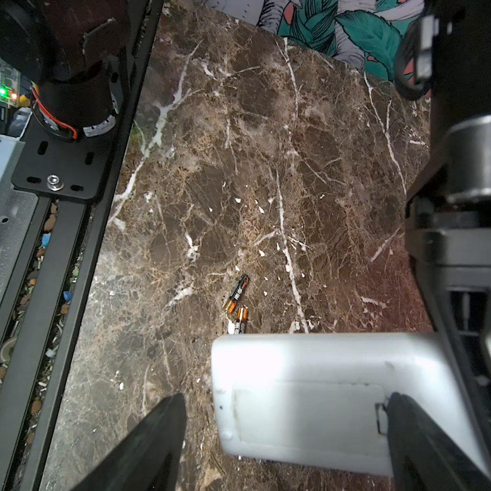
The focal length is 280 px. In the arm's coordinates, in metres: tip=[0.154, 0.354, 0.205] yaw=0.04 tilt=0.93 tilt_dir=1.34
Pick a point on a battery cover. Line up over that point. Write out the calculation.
Battery cover: pixel (309, 408)
Spot straight below the gripper: (267, 408)
Offset right in the image ~ 0.013 m
Offset up in the image ~ 0.000 m
Image right, in the arm's axes = (cos(yaw), sin(yaw)) = (cos(0.04), sin(0.04)) = (0.999, 0.040)
Image up, in the arm's axes = (-sin(yaw), cos(yaw)) = (-0.040, 0.999)
Move = offset right * image right + offset up * image up = 0.013 * (0.999, 0.040) + 0.000 * (-0.040, 0.999) = (0.013, 0.001) m
Goal = tip + move = (0.154, 0.354) + (0.013, 0.001) = (0.167, 0.355) m
Distance to move = sqrt(0.013**2 + 0.001**2) = 0.013 m
Lined up already (within 0.02 m)? 0.013 < 0.02, so yes
